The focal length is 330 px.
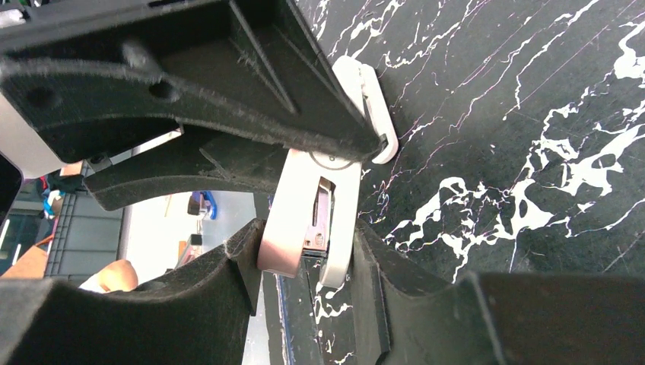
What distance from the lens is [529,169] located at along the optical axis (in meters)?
0.18

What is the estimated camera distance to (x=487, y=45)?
0.21 meters

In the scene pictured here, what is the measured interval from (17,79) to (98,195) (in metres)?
0.07

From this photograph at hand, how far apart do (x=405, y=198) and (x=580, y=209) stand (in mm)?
118

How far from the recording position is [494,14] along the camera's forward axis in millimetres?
214

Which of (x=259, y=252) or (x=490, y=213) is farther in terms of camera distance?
(x=490, y=213)

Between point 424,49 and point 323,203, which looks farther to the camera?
point 424,49

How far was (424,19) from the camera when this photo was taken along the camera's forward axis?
0.880ft

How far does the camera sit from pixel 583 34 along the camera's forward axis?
0.17 m

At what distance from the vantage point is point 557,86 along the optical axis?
0.18m

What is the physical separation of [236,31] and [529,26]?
0.567ft

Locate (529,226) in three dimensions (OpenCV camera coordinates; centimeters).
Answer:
(11.3, 2.2, 17.9)

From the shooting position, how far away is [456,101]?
0.756 ft

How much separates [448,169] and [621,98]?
0.10 metres

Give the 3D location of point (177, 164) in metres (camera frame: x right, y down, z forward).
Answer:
(-0.067, -0.010, 0.152)

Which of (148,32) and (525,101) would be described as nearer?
(148,32)

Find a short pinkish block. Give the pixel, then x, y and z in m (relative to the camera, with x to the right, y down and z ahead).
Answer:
(292, 213), at (-0.012, 0.010, 0.125)

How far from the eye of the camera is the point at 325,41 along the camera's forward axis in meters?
0.41
